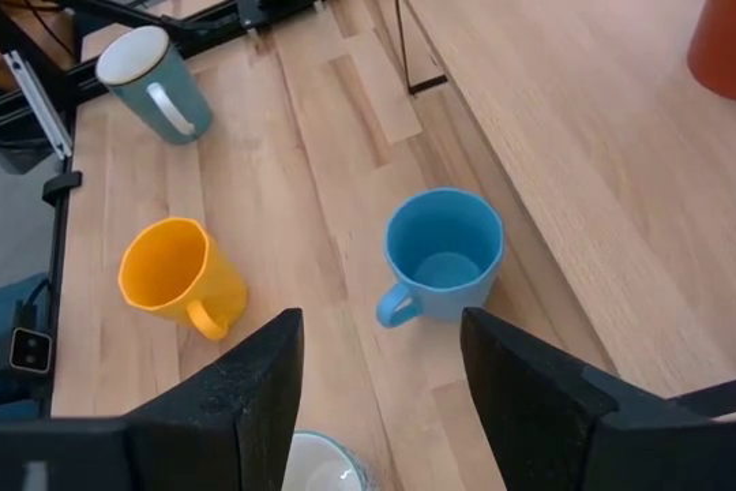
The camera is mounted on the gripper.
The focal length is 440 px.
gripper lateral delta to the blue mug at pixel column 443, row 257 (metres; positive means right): +0.082
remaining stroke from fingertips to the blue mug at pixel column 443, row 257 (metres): 0.292
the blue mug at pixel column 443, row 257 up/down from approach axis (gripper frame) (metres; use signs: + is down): +0.097
